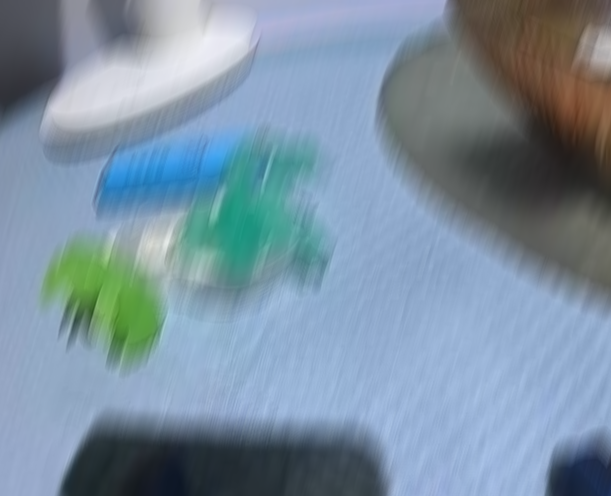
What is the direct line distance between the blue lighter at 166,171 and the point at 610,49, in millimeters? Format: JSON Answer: {"answer_mm": 229}
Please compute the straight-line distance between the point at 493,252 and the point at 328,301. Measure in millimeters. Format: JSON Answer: {"answer_mm": 57}
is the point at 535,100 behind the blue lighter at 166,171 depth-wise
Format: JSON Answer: {"answer": false}
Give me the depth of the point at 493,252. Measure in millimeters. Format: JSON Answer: {"answer_mm": 143}
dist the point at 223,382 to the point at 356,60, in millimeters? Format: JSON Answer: {"answer_mm": 201}
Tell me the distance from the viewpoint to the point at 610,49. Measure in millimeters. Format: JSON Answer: {"answer_mm": 187}
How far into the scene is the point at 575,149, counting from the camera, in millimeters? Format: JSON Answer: {"answer_mm": 128}
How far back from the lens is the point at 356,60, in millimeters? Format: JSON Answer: {"answer_mm": 253}
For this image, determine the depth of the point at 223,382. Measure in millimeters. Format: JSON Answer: {"answer_mm": 128}
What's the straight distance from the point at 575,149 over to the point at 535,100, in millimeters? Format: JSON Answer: {"answer_mm": 22}
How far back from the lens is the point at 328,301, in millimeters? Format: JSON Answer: {"answer_mm": 141}
